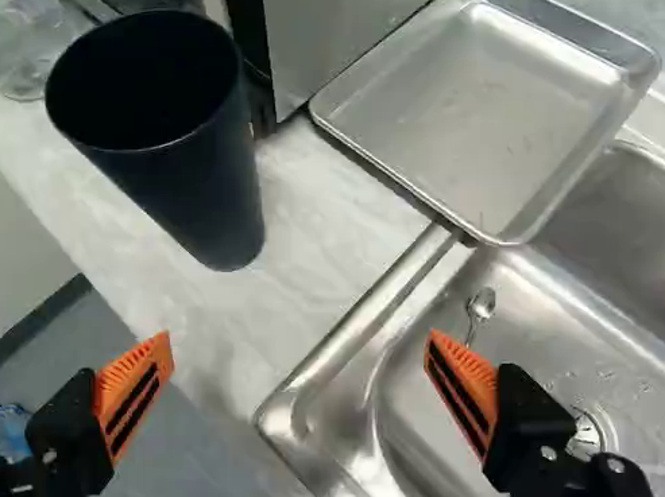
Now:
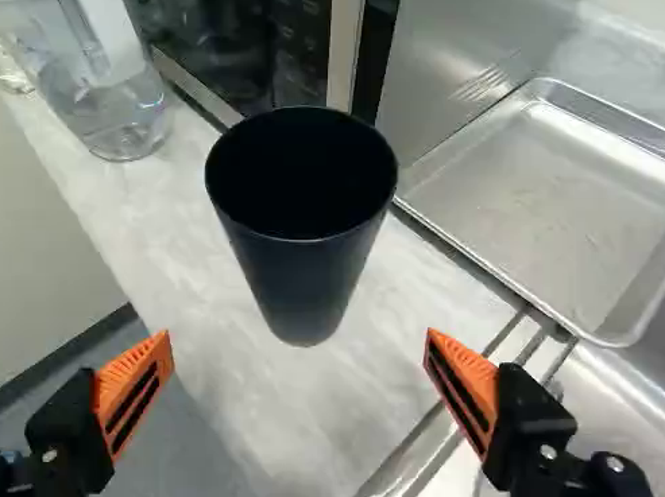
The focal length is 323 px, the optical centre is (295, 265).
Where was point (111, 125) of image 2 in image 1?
[15, 60]
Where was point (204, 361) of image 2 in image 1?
[133, 291]
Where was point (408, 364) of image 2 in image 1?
[325, 278]
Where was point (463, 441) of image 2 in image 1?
[371, 339]
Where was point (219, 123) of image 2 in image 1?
hidden
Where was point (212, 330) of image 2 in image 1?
[141, 264]
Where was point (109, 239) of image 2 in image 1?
[32, 184]
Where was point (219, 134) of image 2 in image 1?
hidden
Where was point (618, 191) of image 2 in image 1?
[546, 94]
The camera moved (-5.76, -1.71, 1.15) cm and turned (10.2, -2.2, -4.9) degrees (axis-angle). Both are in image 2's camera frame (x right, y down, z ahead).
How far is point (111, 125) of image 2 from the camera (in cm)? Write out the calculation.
Same point in image 1: (15, 60)
Lens distortion: too large to triangulate
Estimated depth: about 36.4 cm
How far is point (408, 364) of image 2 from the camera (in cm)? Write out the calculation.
Same point in image 1: (325, 278)
Lens distortion: small
Without the rotation = (325, 278) rotated by (-10.2, 2.2, 4.9) degrees = (335, 340)
Parallax in x = 335 - 408 = -73 px
Pixels from centre = 335 - 295 = 40 px
Depth = (focal length * move right - pixels from centre * move ahead) / parallax = (323 * (-5.76) - 40 * 1.15) / (-73) = (-1860.48 - 46) / (-73) = -1906.48 / (-73) = 26.1 cm
